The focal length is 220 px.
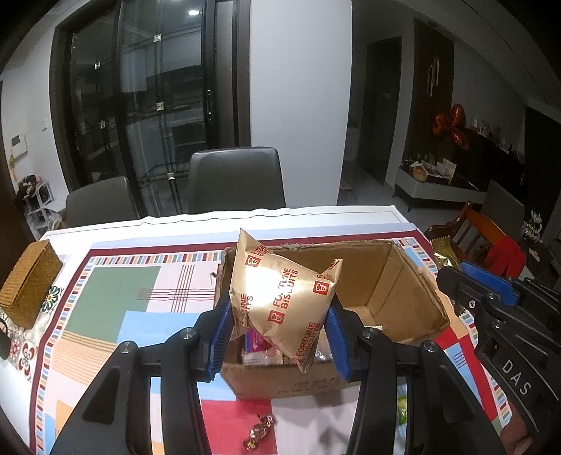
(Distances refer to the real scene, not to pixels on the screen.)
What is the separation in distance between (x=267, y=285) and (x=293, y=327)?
23 millimetres

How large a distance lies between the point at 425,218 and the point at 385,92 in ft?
5.733

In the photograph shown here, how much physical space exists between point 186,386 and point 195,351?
19 mm

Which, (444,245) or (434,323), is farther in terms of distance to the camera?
(434,323)

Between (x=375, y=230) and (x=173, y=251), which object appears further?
(x=375, y=230)

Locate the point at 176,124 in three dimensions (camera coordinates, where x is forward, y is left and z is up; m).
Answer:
(1.146, 0.654, 0.734)

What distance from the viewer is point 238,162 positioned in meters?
0.805

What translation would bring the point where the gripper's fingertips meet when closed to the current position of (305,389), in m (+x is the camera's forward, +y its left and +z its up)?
(0.070, -0.032, -0.139)

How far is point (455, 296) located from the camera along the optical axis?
0.097 metres

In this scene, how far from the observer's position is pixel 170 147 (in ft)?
4.060

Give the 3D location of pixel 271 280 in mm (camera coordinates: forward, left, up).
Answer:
(98, 3, -20)

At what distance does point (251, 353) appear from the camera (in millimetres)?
262

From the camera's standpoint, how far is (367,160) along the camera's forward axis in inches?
118.18

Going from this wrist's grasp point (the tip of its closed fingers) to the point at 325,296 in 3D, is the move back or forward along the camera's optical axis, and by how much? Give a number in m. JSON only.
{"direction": "back", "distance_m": 0.034}

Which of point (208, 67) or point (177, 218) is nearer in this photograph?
point (177, 218)

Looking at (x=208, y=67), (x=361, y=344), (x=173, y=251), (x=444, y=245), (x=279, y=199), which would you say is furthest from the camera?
(x=208, y=67)

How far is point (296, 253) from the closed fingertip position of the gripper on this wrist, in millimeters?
137

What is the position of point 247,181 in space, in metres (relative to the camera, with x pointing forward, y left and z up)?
(0.823, 0.122, 0.223)

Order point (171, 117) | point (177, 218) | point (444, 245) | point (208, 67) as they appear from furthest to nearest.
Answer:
point (171, 117), point (208, 67), point (177, 218), point (444, 245)

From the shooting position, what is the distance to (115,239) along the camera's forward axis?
50.4 cm

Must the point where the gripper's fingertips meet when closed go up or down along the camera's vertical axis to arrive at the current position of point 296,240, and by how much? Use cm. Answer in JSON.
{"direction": "up", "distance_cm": 2.8}

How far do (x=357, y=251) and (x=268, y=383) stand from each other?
7.64 inches

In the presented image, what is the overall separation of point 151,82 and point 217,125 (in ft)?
1.888

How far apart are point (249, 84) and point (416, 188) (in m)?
1.846

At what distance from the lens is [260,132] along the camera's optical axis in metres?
1.152

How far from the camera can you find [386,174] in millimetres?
2493

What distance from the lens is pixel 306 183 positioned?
1389 millimetres
